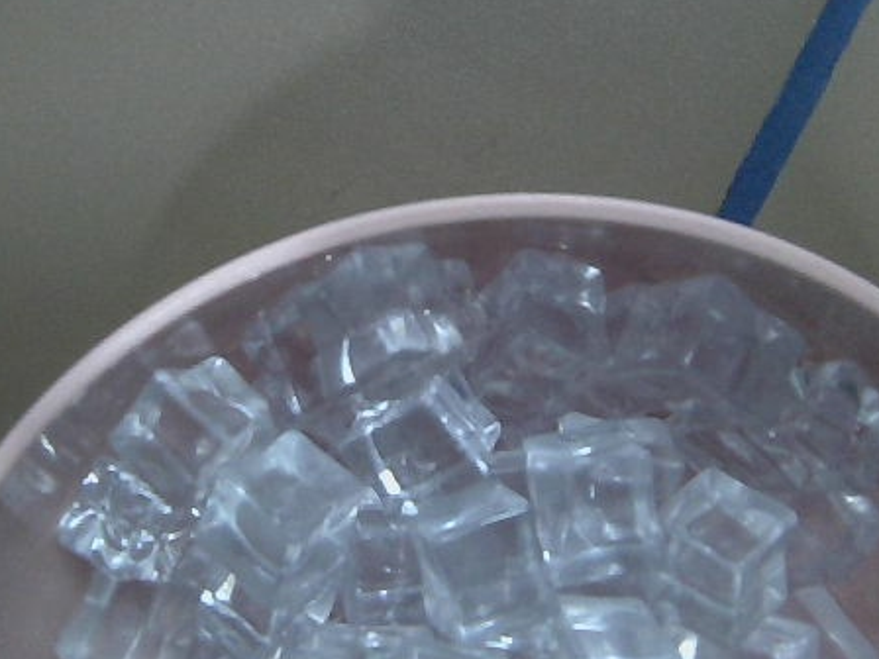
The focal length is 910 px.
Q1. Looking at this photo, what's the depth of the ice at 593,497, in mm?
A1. 177 millimetres

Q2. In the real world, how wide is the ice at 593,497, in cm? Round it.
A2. 2 centimetres

